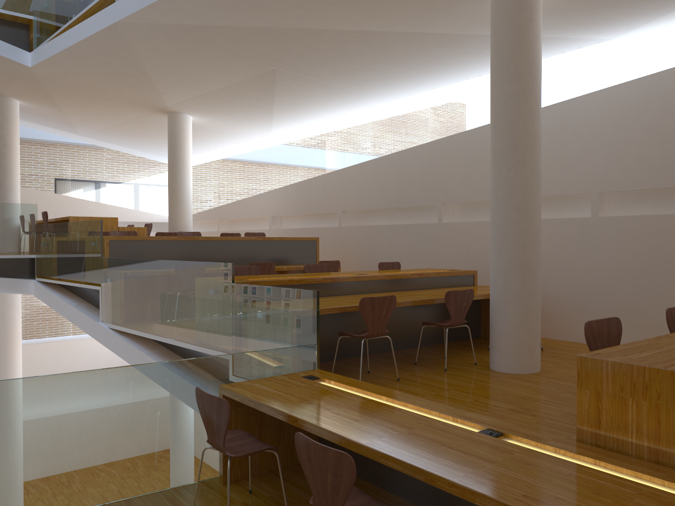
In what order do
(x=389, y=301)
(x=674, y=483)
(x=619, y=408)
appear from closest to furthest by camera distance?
(x=674, y=483), (x=619, y=408), (x=389, y=301)

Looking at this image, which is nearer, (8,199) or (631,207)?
(631,207)

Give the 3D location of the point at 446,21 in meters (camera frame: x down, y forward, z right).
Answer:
(-2.31, 5.84, 1.09)

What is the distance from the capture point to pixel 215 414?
9.85ft

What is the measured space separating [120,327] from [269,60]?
3696mm

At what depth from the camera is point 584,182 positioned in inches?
251

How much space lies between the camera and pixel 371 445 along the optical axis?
8.26 feet

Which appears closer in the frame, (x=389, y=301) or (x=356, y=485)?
(x=356, y=485)

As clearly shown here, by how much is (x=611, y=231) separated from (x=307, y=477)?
4944 mm

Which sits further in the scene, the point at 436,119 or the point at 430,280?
the point at 436,119

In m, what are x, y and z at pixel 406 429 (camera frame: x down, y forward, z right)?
(0.83, 2.74, 0.32)

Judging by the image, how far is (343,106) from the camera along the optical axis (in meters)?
9.19

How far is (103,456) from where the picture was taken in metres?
3.29

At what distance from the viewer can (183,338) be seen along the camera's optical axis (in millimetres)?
5498

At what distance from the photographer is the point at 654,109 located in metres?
5.80

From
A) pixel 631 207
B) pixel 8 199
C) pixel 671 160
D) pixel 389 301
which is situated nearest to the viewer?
pixel 389 301

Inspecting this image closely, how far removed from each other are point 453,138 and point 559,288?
2471 mm

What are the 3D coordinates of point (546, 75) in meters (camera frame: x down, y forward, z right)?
(-2.09, 6.86, 2.45)

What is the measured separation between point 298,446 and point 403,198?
6.46 metres

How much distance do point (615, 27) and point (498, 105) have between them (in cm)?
187

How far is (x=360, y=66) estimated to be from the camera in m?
7.35

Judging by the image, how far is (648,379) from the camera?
7.70 feet

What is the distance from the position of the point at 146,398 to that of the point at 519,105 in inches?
145
